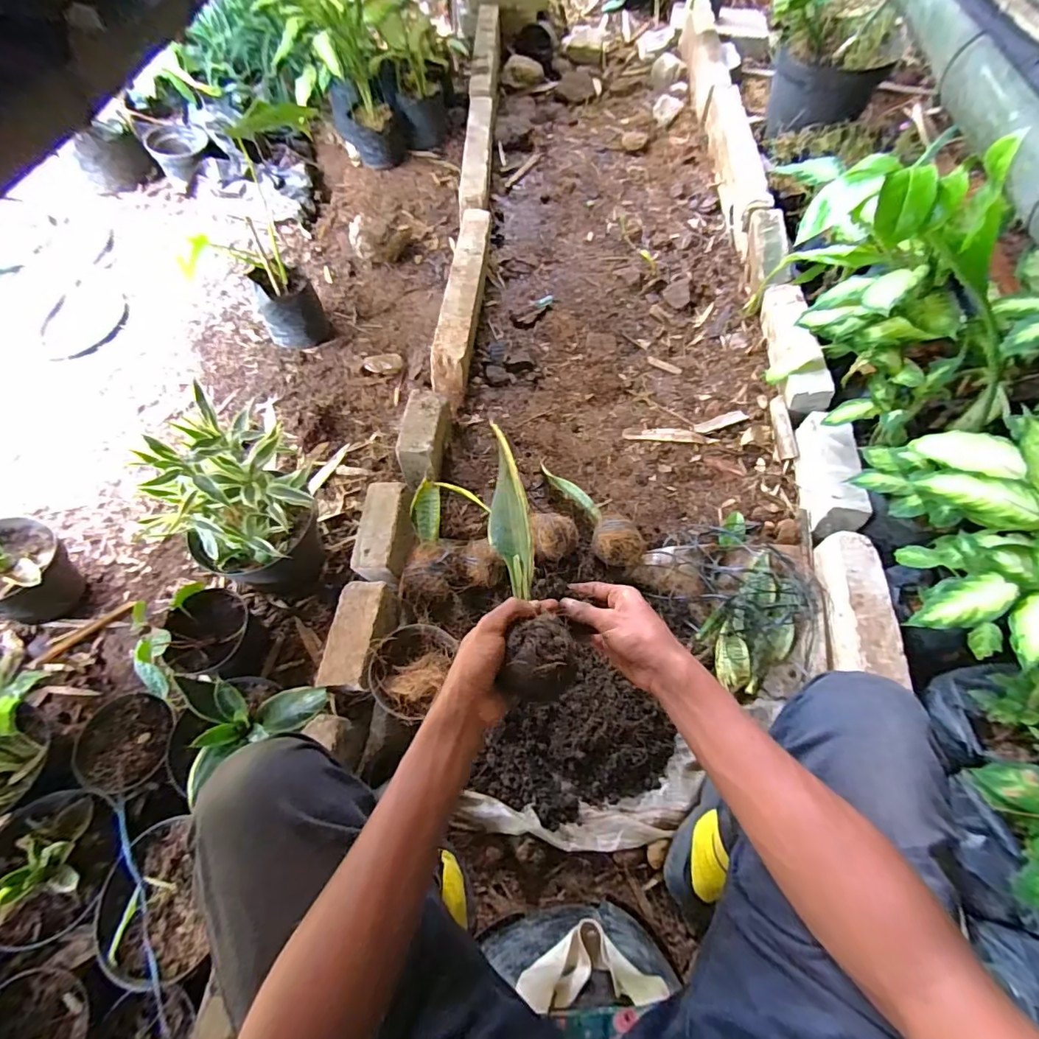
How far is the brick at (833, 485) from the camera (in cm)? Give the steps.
Opposite edges: (814, 412), (841, 531)
True span ≈ 25.1 cm
Span in the image = √((841 - 814)² + (531 - 412)²) = 122 px
Focal length ≈ 500 px
Distance from the camera = focal length × true span / span in the image = 500 × 25.1 / 122 = 102.9 cm
